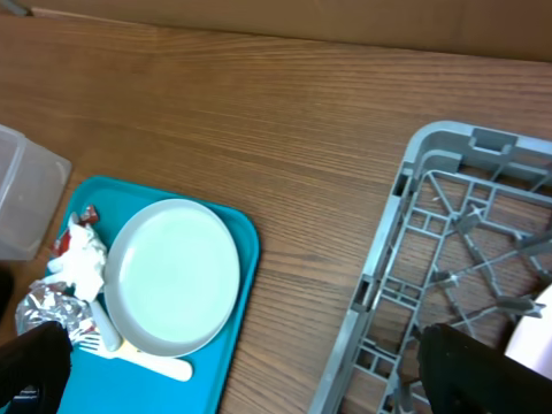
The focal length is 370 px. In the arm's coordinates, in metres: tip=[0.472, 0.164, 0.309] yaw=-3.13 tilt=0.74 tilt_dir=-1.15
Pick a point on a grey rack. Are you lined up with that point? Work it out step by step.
Grey rack: pixel (498, 216)
Where the gripper would land if lowered vertically: (351, 308)
Gap right in the picture ~ 0.139 m
Gap up in the picture ~ 0.084 m
Picture right, in the arm's axes = (cos(yaw), sin(yaw)) = (cos(-3.13), sin(-3.13)) = (-1.000, -0.012)
Picture up, in the arm's axes = (-sin(yaw), cos(yaw)) = (0.012, -1.000)
Move = gap right * picture right + gap up * picture up = 0.139 * (-1.000, -0.012) + 0.084 * (0.012, -1.000) = (-0.138, -0.086) m
Goal = tip + move = (0.472, 0.164) + (-0.138, -0.086) = (0.334, 0.078) m
Length of the move = sqrt((-0.138)**2 + (-0.086)**2) = 0.163 m
Lined up (within 0.02 m)? 0.163 >= 0.02, so no
